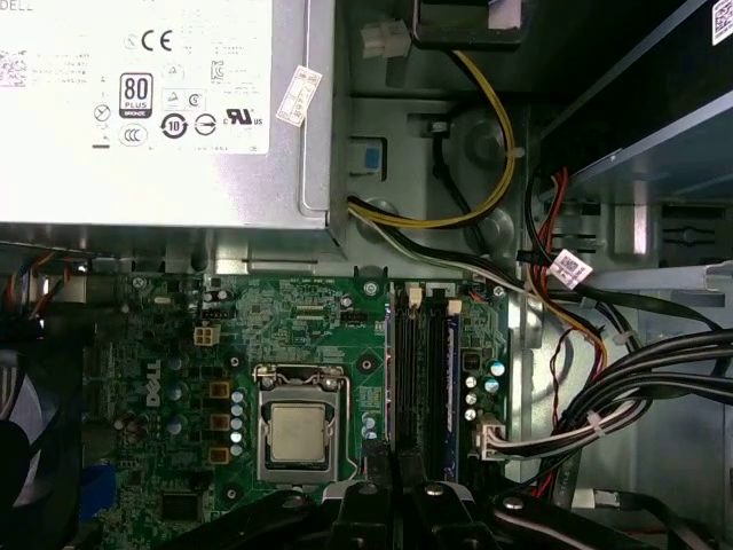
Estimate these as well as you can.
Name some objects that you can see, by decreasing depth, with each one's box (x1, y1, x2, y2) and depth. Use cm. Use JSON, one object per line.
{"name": "blue plastic part", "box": [364, 147, 380, 171], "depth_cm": 26.9}
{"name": "black cable bundle", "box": [433, 133, 490, 256], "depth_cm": 26.9}
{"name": "silver CPU processor", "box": [255, 366, 345, 485], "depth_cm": 25.0}
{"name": "green motherboard", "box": [85, 274, 507, 550], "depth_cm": 25.0}
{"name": "blue plastic part", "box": [79, 465, 116, 524], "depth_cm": 24.2}
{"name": "white power connector", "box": [474, 414, 506, 462], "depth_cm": 23.5}
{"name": "red cable", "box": [538, 168, 569, 293], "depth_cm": 22.5}
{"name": "black cable bundle", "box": [521, 329, 733, 487], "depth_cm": 19.3}
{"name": "black cooling fan", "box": [0, 340, 81, 550], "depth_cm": 18.9}
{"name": "white power connector", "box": [361, 19, 411, 58], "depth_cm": 18.9}

